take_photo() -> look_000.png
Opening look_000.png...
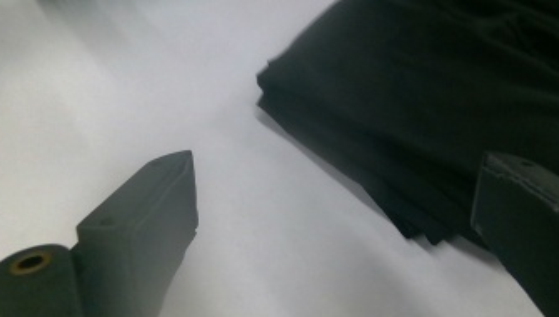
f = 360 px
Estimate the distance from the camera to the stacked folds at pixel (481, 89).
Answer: The picture puts the stacked folds at pixel (481, 89) at a depth of 6.5 in.
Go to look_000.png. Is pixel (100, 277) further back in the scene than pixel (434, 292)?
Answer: no
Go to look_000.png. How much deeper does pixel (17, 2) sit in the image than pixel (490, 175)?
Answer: Seen from the camera, pixel (17, 2) lies further off than pixel (490, 175) by about 8.3 in.
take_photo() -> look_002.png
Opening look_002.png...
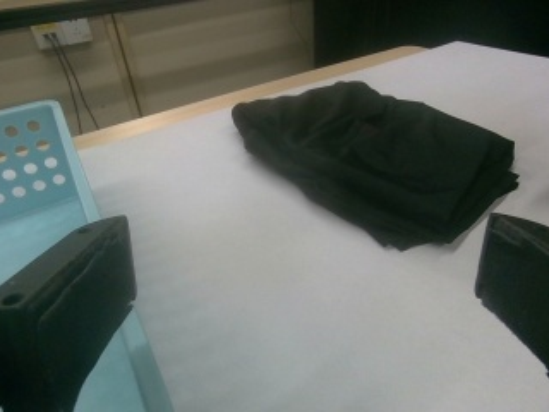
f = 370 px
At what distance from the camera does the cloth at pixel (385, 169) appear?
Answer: The z-distance from the camera to the cloth at pixel (385, 169) is 11.0 in.
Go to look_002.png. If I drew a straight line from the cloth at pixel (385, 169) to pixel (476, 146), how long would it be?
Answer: Measured in 3D, the distance from the cloth at pixel (385, 169) to pixel (476, 146) is 3.3 in.
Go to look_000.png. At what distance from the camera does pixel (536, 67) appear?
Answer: The camera sees pixel (536, 67) at a depth of 6.6 in.
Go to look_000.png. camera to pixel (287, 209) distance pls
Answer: The camera depth at pixel (287, 209) is 6.6 in.
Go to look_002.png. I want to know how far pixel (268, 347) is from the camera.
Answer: Along the camera's viewing axis, pixel (268, 347) is 7.7 in out.
